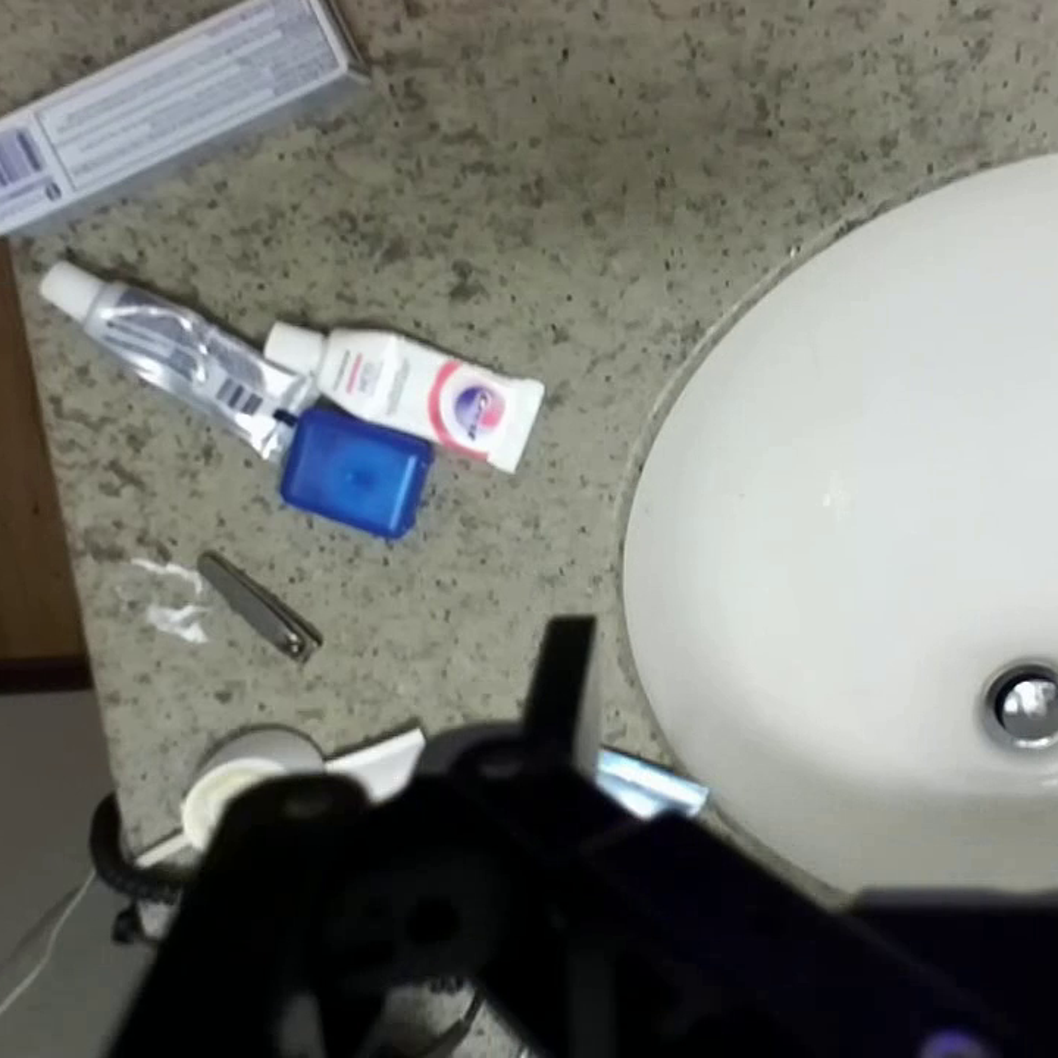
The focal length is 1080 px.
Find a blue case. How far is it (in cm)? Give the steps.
Pixel: (357, 465)
Edge pixels: (290, 449), (420, 495)
Apparent size = √((420 − 290)² + (495 − 449)²) = 138 px
Physical size ≈ 5.2 cm
Depth = focal length × physical size / apparent size = 1080 × 5.2 / 138 = 40.7 cm
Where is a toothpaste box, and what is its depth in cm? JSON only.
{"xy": [259, 63], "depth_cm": 37.0}
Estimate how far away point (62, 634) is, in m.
1.255
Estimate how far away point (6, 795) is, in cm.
110.5
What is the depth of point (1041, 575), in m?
0.444
